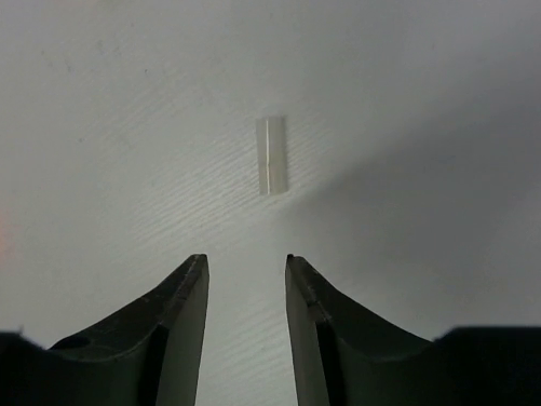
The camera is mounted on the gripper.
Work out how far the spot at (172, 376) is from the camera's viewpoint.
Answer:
~9 cm
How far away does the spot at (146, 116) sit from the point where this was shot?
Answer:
~23 cm
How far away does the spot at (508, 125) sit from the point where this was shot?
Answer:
~20 cm
